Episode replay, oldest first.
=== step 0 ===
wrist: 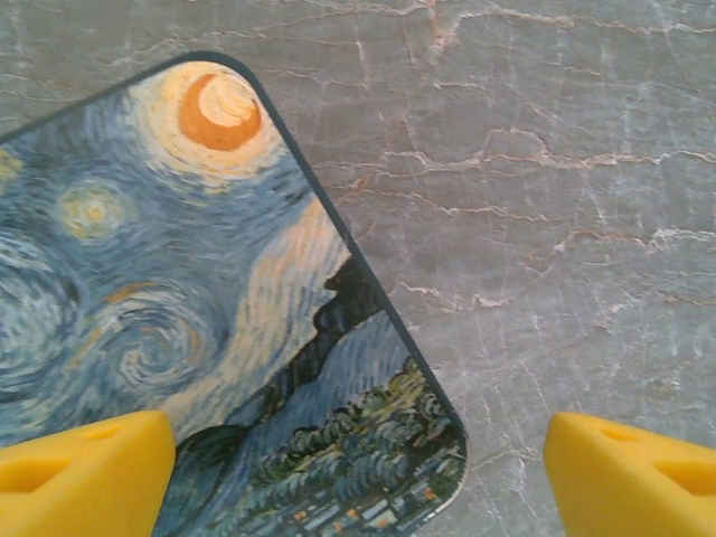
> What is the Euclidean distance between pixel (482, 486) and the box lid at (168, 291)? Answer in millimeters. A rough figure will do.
Roughly 152mm
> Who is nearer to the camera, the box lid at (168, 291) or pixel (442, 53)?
The box lid at (168, 291)
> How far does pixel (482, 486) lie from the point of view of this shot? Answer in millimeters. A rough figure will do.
Roughly 182mm
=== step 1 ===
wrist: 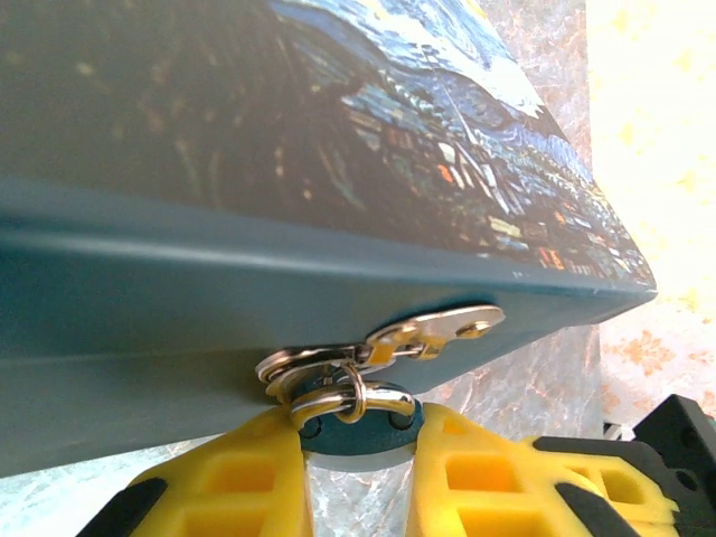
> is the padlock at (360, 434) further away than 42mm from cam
Yes
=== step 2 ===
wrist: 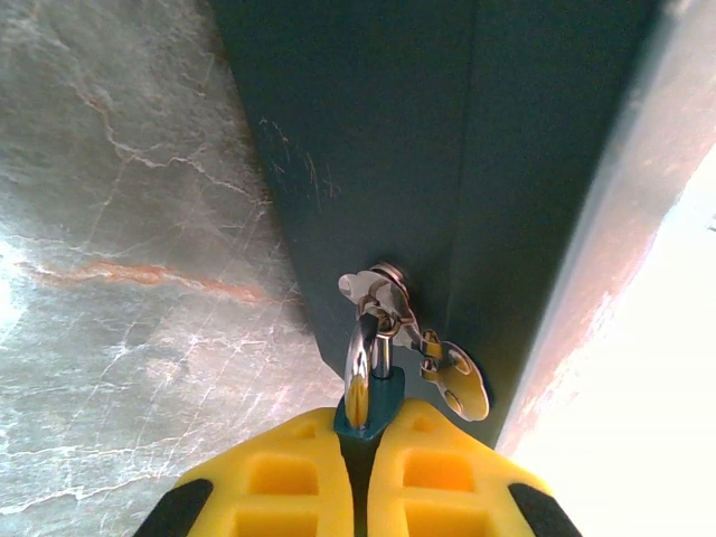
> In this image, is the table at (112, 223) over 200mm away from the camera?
No
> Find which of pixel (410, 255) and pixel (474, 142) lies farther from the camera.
Pixel (410, 255)
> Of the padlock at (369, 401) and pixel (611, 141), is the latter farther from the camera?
No
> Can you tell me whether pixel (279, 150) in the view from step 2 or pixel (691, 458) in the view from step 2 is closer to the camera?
Pixel (279, 150) in the view from step 2
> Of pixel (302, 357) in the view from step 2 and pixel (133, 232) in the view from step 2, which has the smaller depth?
Pixel (133, 232) in the view from step 2
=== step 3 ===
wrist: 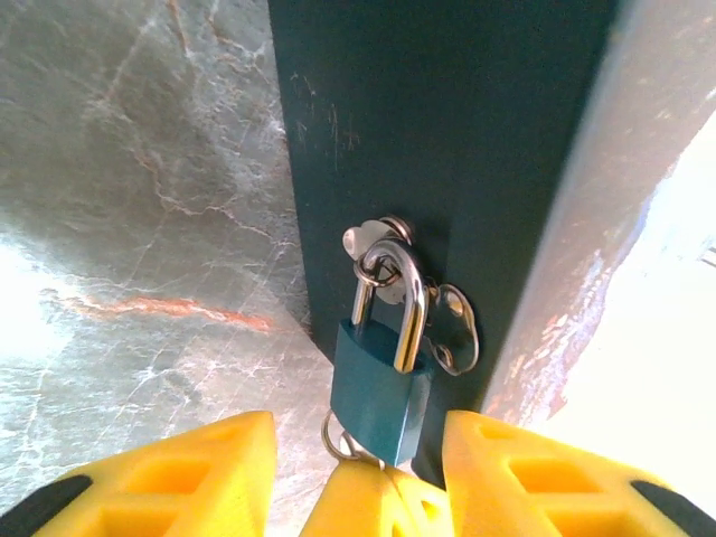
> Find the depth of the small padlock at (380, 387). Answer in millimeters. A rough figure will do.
Roughly 93mm
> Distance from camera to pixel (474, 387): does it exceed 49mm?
Yes
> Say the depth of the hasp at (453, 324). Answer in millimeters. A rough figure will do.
Roughly 86mm
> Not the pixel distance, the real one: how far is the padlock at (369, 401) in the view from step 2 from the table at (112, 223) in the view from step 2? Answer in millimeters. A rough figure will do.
Roughly 68mm
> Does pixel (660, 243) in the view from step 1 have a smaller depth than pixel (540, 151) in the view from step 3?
No
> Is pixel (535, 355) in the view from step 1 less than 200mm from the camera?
No
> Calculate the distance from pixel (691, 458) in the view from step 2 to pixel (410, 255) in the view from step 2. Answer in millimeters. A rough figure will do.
Roughly 681mm
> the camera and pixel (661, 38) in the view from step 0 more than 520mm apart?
No
